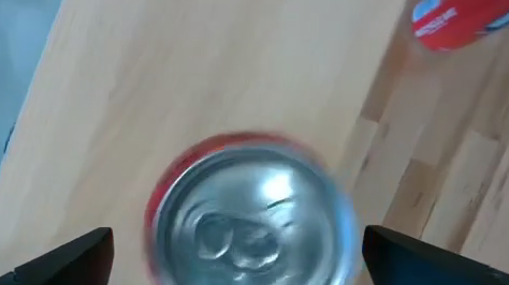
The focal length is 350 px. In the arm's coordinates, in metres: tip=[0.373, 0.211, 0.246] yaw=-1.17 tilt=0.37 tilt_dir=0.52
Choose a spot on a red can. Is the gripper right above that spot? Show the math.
Red can: at (461, 13)
Where the gripper would land: (234, 217)
Offset right in the image ≈ 0.192 m
Offset up in the image ≈ 0.165 m
Image right, in the arm's axes = (cos(yaw), sin(yaw)) = (cos(-1.17), sin(-1.17)) = (0.390, -0.921)
Image up, in the arm's axes = (-sin(yaw), cos(yaw)) = (0.921, 0.390)
Move = offset right * image right + offset up * image up = 0.192 * (0.390, -0.921) + 0.165 * (0.921, 0.390) = (0.227, -0.112) m
Target = tip + move = (0.373, 0.211) + (0.227, -0.112) = (0.600, 0.099) m
Distance to move = sqrt(0.227^2 + (-0.112)^2) = 0.253 m
Lined up (within 0.02 m)? 0.253 >= 0.02, so no
